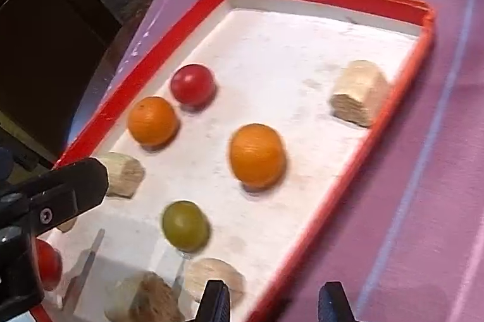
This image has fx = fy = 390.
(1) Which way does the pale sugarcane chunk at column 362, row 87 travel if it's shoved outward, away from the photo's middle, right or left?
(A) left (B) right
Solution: B
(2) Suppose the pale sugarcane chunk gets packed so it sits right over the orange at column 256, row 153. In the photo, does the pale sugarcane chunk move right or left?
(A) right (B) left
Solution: B
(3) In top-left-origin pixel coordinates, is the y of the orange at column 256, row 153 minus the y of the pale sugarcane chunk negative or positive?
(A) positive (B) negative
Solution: A
